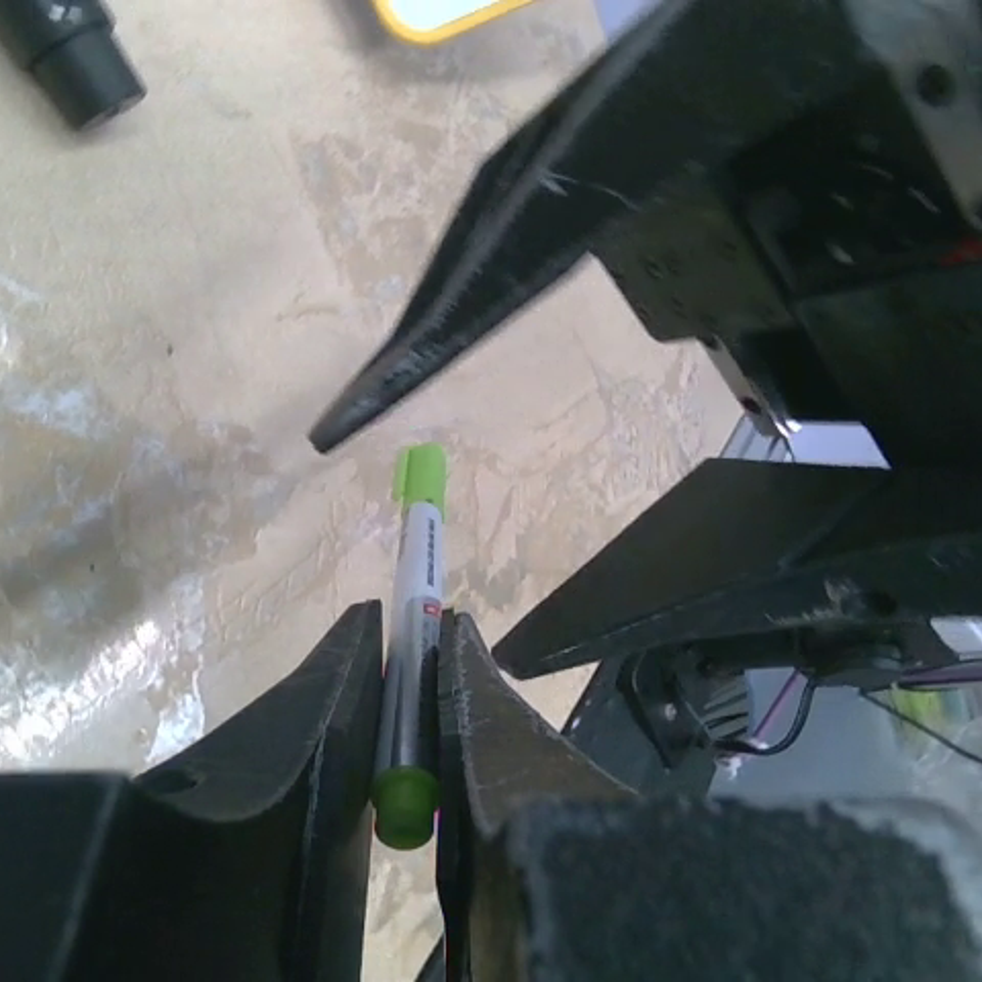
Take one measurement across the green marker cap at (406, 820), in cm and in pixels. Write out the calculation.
Physical size: about 1.1 cm
Edge pixels: (406, 768), (406, 850)
Size in the image = 850 - 768 = 82 px
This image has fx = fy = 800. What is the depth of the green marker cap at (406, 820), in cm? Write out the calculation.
Distance = focal length * physical size / size in the image = 800 * 1.1 / 82 = 10.7 cm
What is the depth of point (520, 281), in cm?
13.3
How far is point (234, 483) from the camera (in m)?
0.275
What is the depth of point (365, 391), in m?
0.152
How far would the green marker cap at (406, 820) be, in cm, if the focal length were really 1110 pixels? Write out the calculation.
Distance = focal length * physical size / size in the image = 1110 * 1.1 / 82 = 14.9 cm
